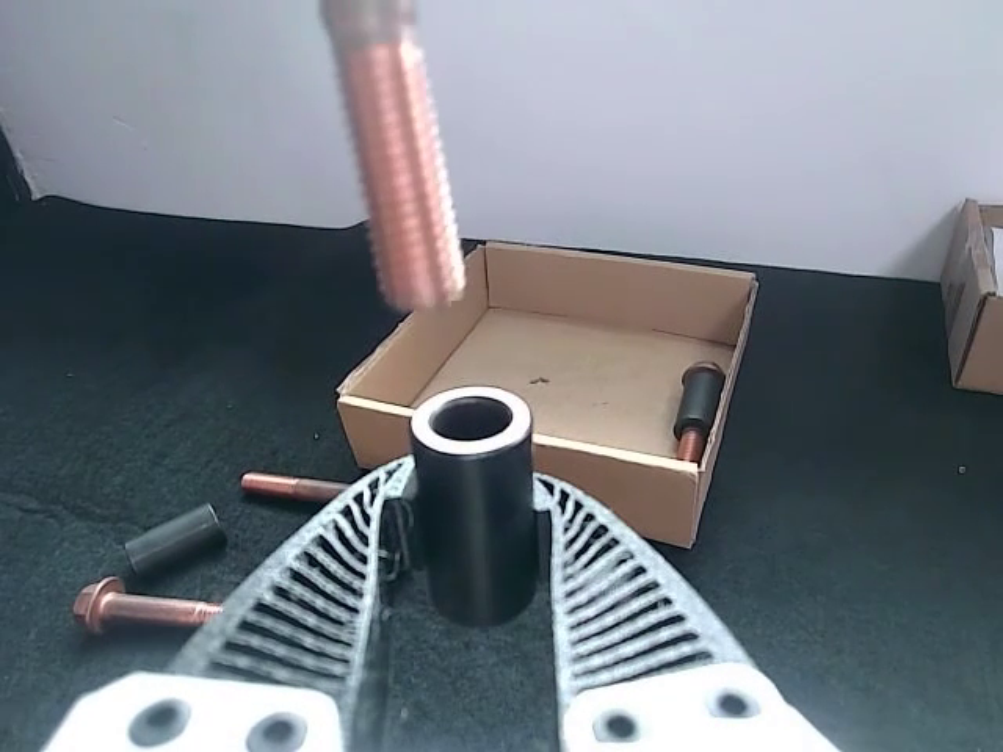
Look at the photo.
Prompt: The length of the sleeve is what? Answer in centimetres. A rough figure will do. Write numbers in words.
Response: Four centimetres.

Prompt: Planning a pinch grasp on the sleeve: how wide is it? Answer in centimetres. A rough figure will do. Write numbers in words.
Response: Two centimetres.

